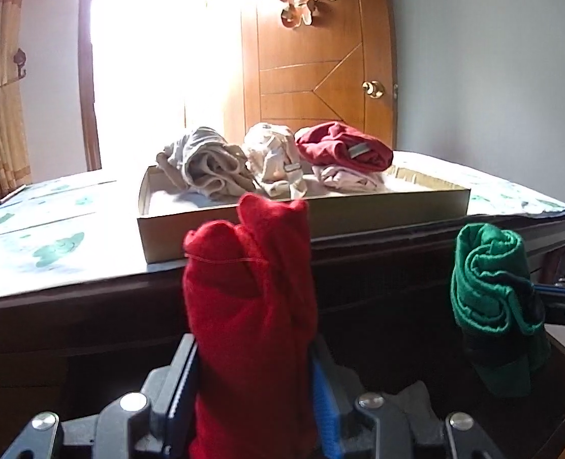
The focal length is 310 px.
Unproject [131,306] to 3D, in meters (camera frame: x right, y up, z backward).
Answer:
(-0.101, -0.049, -0.187)

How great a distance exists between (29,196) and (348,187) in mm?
604

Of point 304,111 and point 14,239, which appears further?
point 304,111

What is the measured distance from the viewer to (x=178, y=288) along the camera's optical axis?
0.644ft

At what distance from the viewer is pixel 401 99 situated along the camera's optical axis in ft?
3.694

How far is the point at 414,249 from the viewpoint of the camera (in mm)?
264

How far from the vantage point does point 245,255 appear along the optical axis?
113 millimetres

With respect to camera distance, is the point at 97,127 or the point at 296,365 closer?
the point at 296,365

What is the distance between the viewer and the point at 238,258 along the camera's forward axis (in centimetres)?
11.2

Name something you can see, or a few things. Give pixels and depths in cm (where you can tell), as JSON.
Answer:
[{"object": "red underwear roll", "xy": [249, 349], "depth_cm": 10.2}, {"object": "dark wooden dresser", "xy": [7, 317], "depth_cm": 15.2}, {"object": "wooden door", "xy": [312, 43], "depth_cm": 125.9}, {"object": "brass knob", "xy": [373, 89], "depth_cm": 114.9}, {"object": "patterned cloth", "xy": [7, 242], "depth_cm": 26.5}, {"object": "shallow cardboard box", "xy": [312, 217]}]

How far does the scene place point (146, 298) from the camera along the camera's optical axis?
190mm

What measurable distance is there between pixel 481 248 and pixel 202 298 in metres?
0.179

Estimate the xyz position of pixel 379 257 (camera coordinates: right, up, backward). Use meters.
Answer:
(0.081, -0.022, -0.251)

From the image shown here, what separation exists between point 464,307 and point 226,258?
16.7cm

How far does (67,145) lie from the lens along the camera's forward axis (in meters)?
1.069

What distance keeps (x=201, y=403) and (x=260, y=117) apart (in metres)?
1.635

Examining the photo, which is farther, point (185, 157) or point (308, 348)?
point (185, 157)

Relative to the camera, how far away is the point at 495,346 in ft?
0.569
